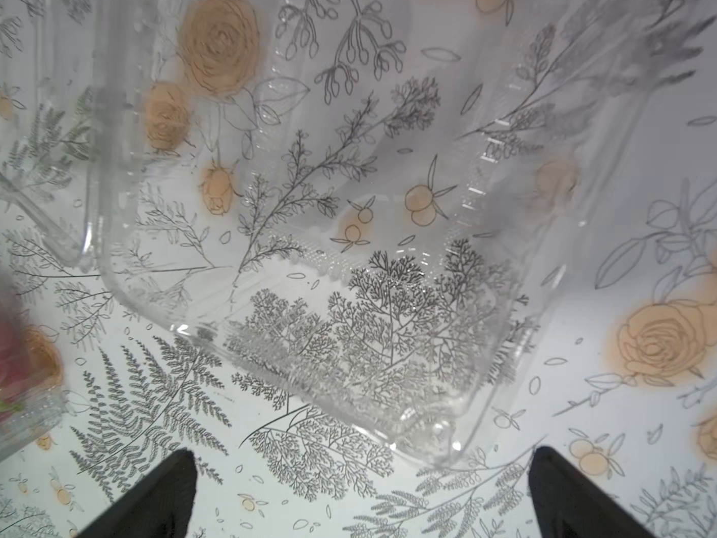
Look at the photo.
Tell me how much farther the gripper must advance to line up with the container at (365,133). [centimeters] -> 8.2 centimeters from the fingertips.
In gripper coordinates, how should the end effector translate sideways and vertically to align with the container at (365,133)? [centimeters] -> Move 0.2 centimeters right and 7.3 centimeters up.
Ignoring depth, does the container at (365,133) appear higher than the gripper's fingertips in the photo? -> Yes.
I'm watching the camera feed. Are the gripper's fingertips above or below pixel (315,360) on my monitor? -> In the photo, the gripper's fingertips are below pixel (315,360).
